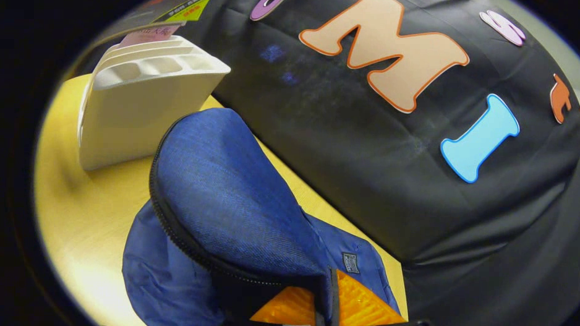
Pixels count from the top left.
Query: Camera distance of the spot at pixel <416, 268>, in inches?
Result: Approximately 19.8 in
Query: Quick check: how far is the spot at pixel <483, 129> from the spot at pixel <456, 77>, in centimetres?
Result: Approximately 17.9 cm
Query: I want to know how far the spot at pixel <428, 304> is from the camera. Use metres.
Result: Approximately 0.457 m
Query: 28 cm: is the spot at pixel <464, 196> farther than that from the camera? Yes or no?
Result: Yes
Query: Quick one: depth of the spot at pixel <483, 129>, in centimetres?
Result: Approximately 33.5 cm
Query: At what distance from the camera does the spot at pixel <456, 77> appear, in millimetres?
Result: Approximately 323 mm
